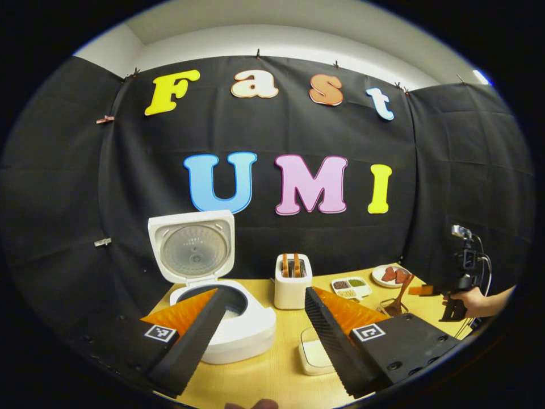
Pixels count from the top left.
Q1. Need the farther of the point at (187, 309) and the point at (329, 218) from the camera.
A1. point at (329, 218)

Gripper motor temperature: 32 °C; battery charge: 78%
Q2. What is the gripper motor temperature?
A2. 32 °C

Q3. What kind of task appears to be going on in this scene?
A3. Handling kitchen items with grippers

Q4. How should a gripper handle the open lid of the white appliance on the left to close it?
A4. Push the raised lid down gently until it shuts, keeping the jaws clear of the rim.

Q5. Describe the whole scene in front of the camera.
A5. A wooden table in front of a black curtain holds several kitchen items, including white appliances and a plate. Colorful letters on the curtain spell "Fast UMI". Two gripper jaws with orange parts reach in from below, and a hand holds another device on the right.

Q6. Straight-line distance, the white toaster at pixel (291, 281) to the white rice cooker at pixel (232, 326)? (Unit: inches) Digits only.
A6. 11.4

